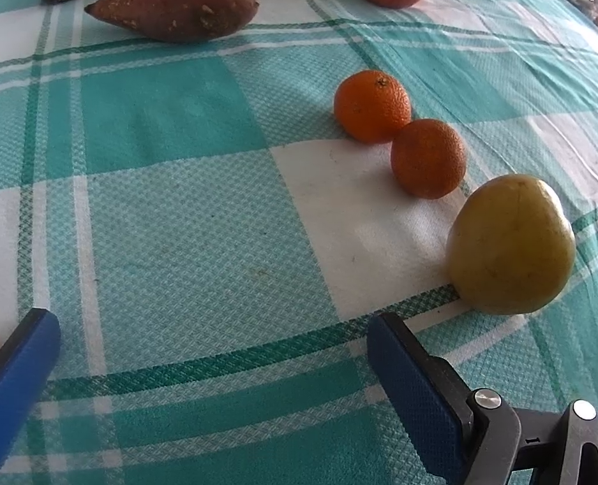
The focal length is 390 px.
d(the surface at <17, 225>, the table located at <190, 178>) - 2.7in
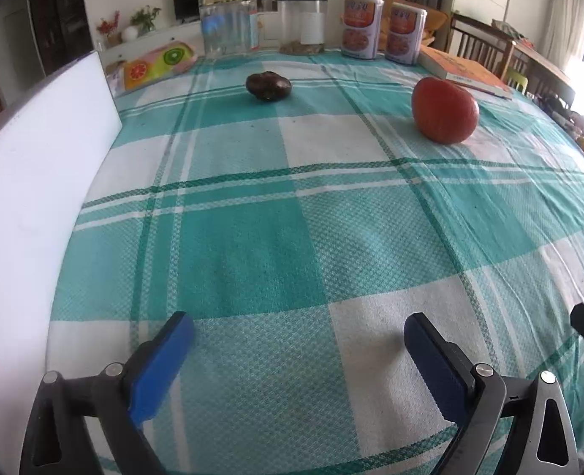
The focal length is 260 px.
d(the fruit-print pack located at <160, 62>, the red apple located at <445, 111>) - 15.2in
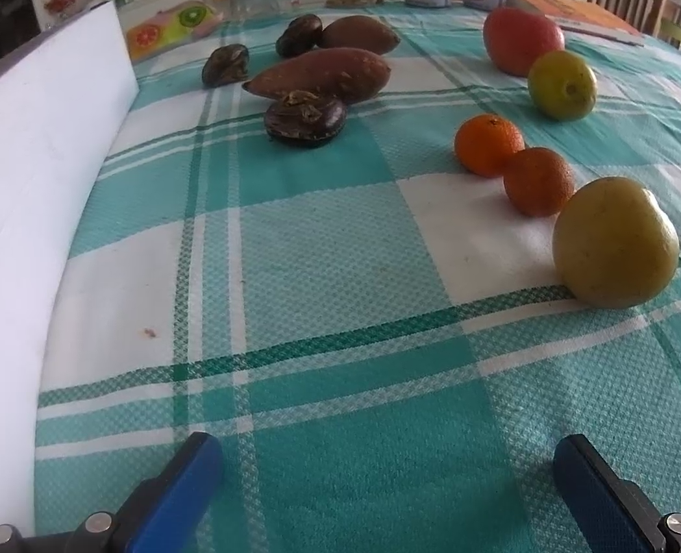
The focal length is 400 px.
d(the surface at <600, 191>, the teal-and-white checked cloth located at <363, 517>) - 5.0in
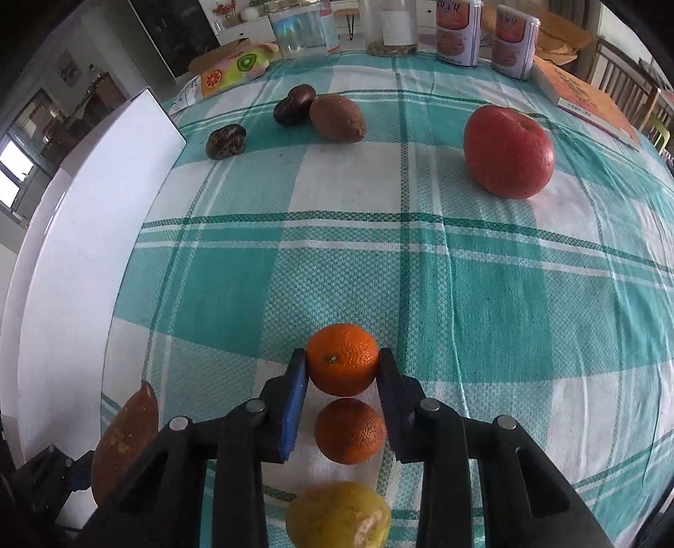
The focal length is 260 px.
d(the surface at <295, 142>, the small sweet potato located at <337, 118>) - 2.0in
